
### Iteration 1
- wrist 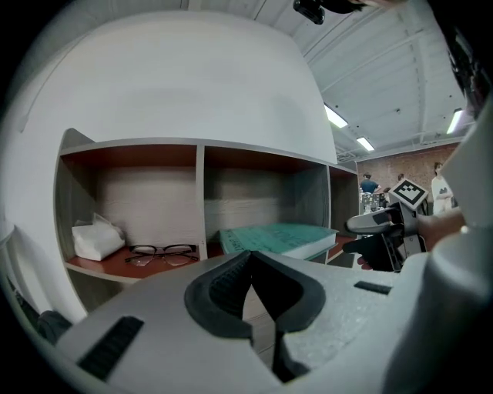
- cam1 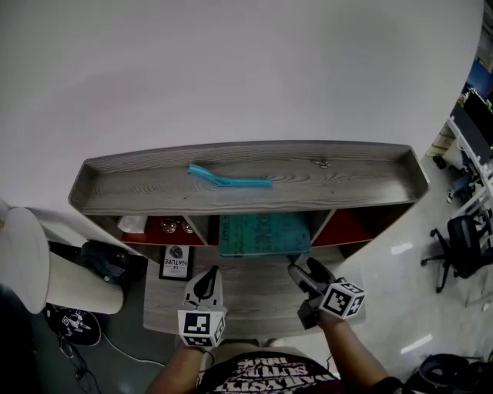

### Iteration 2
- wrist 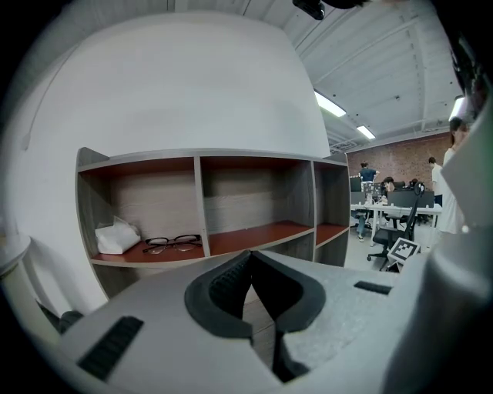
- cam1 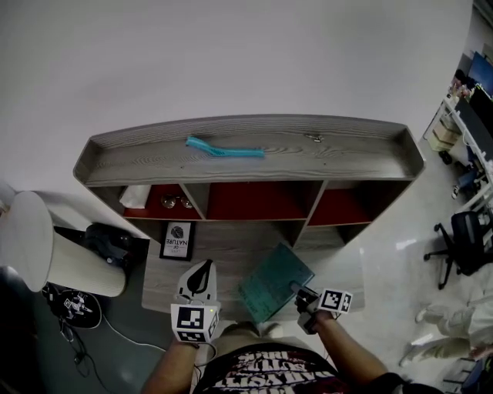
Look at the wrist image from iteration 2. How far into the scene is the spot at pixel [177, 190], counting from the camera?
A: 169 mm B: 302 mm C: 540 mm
B
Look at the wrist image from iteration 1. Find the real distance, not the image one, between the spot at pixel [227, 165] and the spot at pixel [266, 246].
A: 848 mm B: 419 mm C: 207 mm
C
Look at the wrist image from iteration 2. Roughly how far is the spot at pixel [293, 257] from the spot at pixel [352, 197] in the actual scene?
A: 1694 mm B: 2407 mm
B
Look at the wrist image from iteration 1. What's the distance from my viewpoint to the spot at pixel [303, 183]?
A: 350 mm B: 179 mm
A
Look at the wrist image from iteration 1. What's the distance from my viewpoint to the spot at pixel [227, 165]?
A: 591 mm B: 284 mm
B
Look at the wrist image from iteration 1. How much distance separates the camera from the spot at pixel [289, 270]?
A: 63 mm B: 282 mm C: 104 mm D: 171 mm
A
